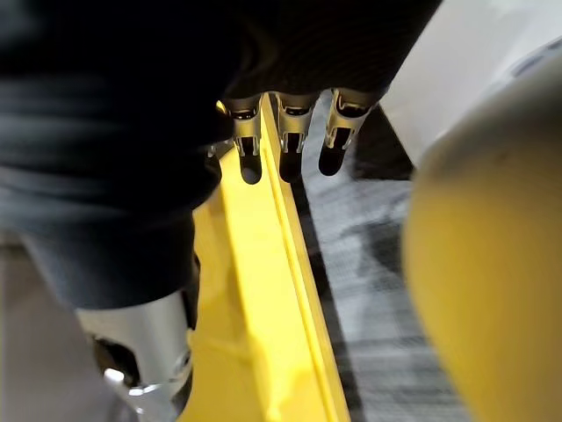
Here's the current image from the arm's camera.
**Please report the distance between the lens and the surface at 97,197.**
4.0 cm

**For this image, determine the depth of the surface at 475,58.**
19.0 cm

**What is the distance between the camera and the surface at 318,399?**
32.9 cm

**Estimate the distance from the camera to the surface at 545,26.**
15.7 cm

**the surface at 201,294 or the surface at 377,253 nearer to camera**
the surface at 201,294

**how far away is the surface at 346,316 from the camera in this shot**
58.1 cm

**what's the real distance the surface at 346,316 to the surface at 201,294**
32.3 cm

